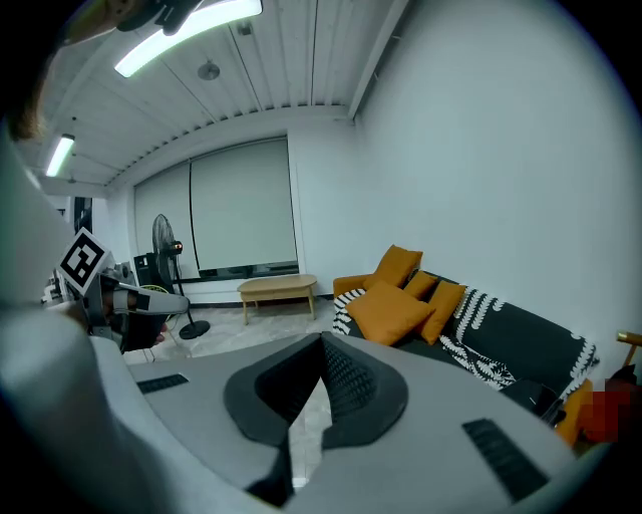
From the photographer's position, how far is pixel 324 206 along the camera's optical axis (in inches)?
77.85

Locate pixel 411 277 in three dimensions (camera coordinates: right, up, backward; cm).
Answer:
(73.1, -17.0, -111.9)

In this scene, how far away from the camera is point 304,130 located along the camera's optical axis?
5.937 feet

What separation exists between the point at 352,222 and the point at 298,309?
139.3cm

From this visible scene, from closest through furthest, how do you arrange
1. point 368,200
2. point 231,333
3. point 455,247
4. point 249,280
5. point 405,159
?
1. point 455,247
2. point 405,159
3. point 231,333
4. point 368,200
5. point 249,280

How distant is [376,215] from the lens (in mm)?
1739

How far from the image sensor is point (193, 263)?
6.957 ft

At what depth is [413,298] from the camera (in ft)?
2.568

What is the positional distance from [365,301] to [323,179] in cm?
167.0

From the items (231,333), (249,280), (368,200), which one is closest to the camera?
(231,333)

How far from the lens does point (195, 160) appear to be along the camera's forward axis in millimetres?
1867

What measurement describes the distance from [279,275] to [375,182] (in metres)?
1.827

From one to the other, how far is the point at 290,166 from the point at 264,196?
566 mm

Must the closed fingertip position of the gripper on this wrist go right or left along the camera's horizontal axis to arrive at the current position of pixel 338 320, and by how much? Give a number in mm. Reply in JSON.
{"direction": "right", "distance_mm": 140}

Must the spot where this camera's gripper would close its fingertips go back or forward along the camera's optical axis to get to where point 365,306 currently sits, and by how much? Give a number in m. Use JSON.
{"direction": "forward", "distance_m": 0.861}

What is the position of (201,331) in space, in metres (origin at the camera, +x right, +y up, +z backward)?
(-1.424, -0.888, -1.400)

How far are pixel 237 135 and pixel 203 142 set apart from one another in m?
0.630

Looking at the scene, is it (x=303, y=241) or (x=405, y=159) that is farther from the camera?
(x=303, y=241)

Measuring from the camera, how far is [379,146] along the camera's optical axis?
1409 millimetres

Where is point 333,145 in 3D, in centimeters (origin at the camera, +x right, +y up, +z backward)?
(16.7, 158.5, -186.1)

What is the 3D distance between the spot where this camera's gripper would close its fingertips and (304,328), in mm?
1620

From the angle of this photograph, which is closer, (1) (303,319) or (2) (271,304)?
(1) (303,319)

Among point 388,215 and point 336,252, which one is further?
point 336,252

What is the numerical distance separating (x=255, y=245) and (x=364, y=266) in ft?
5.318

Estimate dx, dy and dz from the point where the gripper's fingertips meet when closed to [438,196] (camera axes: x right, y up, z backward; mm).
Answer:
(789, 457, -717)

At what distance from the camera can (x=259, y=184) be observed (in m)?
2.003

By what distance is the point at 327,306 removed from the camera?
1.977 metres
